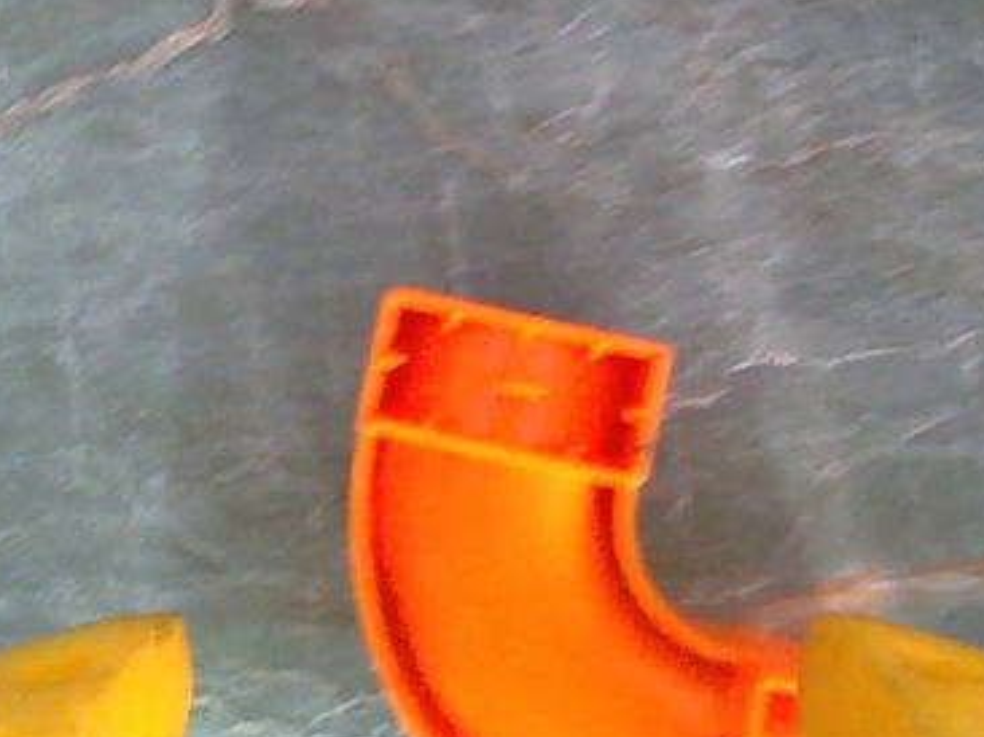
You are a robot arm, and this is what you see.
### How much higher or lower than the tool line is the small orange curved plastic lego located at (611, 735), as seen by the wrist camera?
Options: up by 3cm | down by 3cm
down by 3cm

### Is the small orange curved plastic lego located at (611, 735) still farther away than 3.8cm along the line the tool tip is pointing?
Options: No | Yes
No

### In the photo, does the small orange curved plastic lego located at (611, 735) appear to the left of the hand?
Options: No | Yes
No

